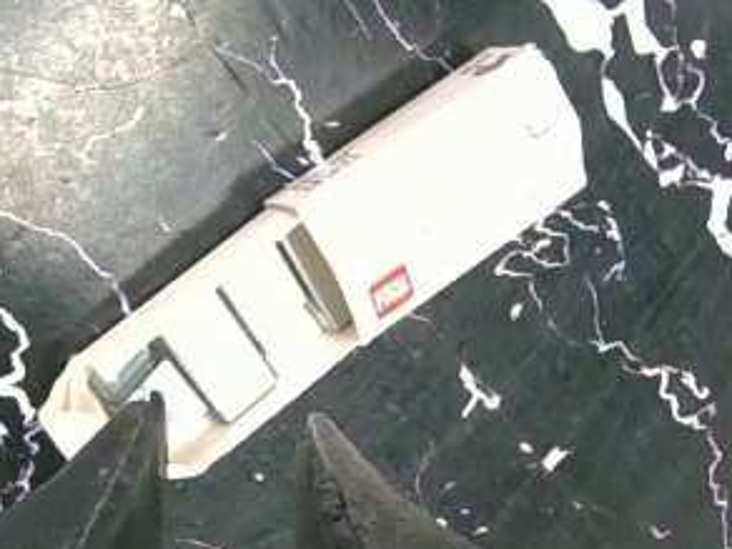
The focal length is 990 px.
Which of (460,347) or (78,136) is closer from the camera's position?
(78,136)

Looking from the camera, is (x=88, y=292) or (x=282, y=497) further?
(x=282, y=497)

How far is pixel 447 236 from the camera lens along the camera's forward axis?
17.6 cm

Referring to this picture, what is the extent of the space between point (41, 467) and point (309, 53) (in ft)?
0.280

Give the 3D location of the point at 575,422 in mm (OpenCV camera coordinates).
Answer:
(49, 35, 241)

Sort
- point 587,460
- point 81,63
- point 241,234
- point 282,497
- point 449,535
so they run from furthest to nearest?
1. point 587,460
2. point 282,497
3. point 241,234
4. point 81,63
5. point 449,535

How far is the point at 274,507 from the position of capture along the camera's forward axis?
19.4cm

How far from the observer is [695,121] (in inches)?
9.32

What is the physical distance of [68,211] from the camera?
154mm

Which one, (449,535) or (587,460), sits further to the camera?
(587,460)

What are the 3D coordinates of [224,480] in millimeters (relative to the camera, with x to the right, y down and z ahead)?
(-27, 39, 185)

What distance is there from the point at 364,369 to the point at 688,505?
12.5 cm

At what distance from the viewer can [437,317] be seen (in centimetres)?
20.6

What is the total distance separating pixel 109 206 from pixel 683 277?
0.150m

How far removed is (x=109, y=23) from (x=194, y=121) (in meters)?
0.022

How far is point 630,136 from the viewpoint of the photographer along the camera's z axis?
226 millimetres

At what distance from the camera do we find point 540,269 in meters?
0.220

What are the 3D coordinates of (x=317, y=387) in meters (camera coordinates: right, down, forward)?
(-0.010, 0.022, 0.192)

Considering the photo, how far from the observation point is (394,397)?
20.5 centimetres

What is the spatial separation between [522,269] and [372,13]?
6.8 cm

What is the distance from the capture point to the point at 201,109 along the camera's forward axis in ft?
0.537

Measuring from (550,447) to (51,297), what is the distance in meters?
0.130

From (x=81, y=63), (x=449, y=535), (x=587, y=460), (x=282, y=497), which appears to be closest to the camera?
(x=449, y=535)
